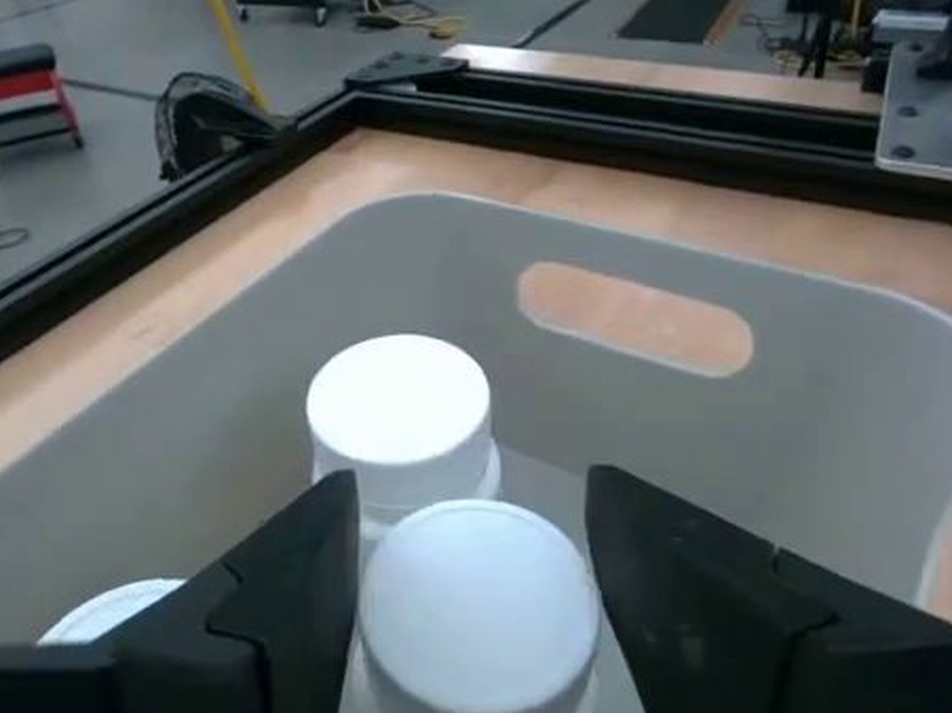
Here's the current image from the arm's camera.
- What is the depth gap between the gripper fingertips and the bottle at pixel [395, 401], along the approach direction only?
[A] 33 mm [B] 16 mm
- B
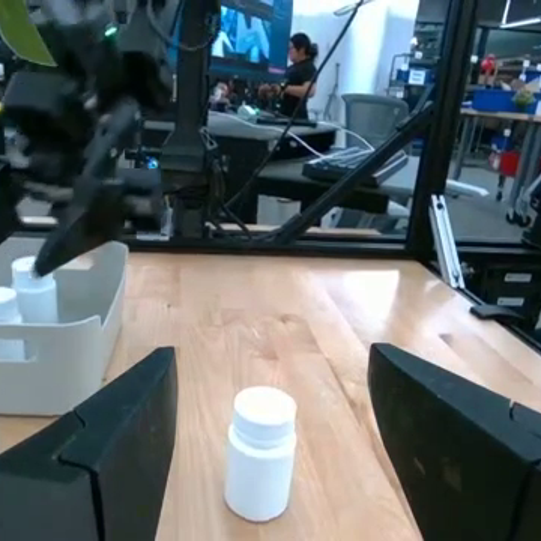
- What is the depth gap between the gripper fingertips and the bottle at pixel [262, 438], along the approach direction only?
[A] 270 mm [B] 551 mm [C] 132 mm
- C
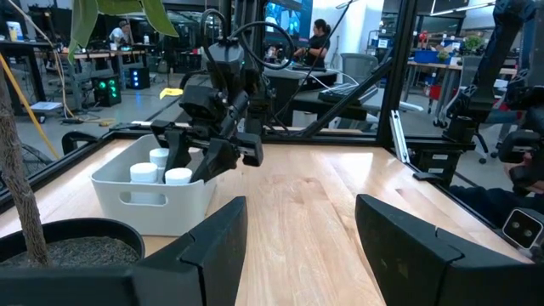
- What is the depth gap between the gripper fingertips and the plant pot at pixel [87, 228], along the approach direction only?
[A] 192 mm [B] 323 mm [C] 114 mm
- C
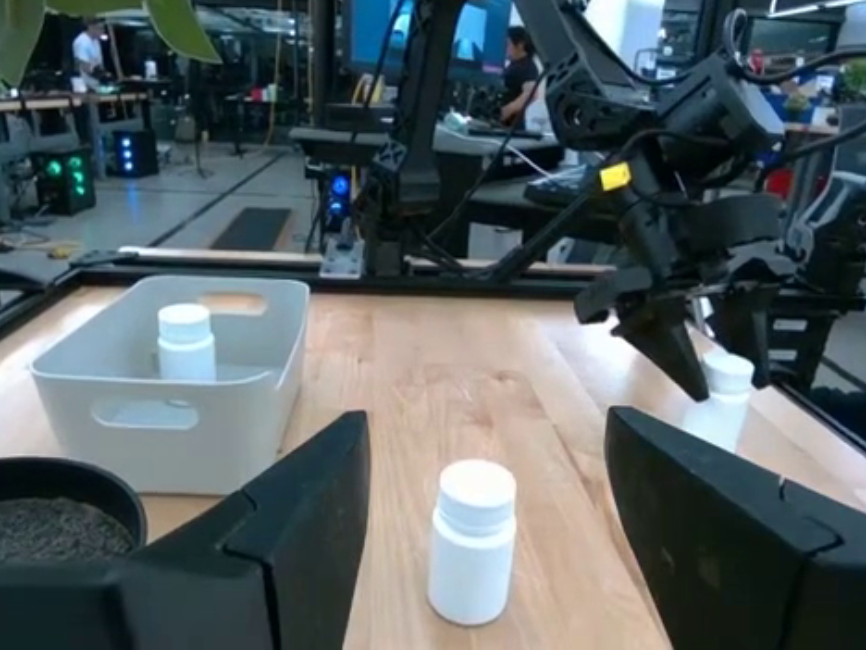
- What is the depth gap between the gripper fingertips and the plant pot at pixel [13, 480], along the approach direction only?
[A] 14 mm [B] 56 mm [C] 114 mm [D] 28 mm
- C
